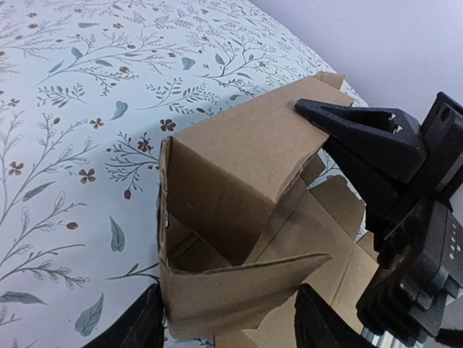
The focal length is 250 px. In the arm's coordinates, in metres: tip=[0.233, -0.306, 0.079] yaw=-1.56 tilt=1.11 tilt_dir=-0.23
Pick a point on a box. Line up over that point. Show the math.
Box: at (244, 232)
Spot straight below the gripper: (229, 298)
Offset right in the image ~ -0.003 m
Offset up in the image ~ 0.023 m
Image right, in the arm's axes = (cos(yaw), sin(yaw)) = (cos(-1.56), sin(-1.56)) = (0.011, -1.000)
Image up, in the arm's axes = (-sin(yaw), cos(yaw)) = (1.000, 0.011)
Move = offset right * image right + offset up * image up = -0.003 * (0.011, -1.000) + 0.023 * (1.000, 0.011) = (0.023, 0.003) m
Target = tip + move = (0.233, -0.306) + (0.023, 0.003) = (0.256, -0.303) m
Length of the move = sqrt(0.023**2 + 0.003**2) = 0.023 m
Lined up to begin with (within 0.02 m)? 0.023 >= 0.02, so no
